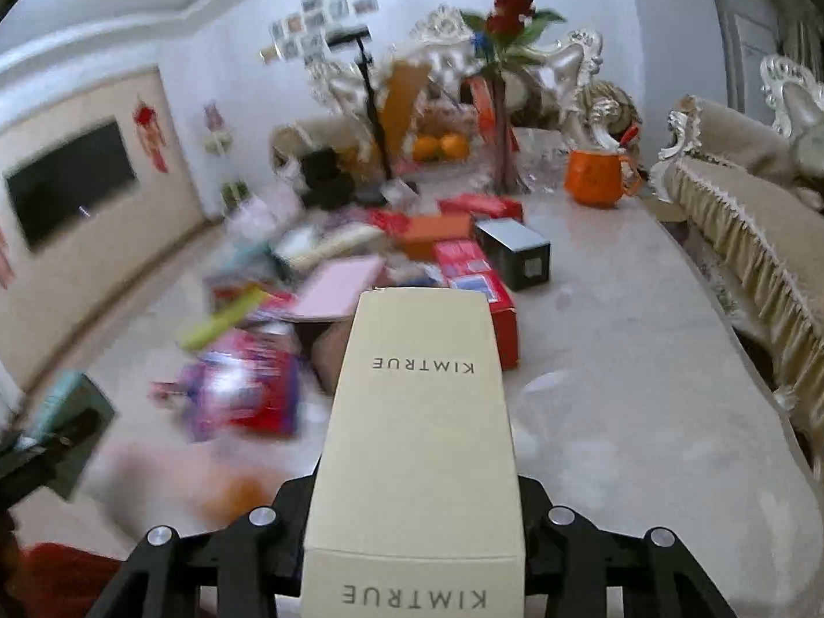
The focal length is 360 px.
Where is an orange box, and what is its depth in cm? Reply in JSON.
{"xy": [426, 230], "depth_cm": 35.0}
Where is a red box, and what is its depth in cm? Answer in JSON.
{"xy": [474, 204], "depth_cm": 37.7}
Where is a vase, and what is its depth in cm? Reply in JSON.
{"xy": [503, 159], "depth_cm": 47.3}
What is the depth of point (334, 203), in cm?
58.6
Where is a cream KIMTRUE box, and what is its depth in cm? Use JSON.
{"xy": [413, 544], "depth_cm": 6.3}
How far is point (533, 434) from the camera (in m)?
0.18
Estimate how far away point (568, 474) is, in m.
0.15
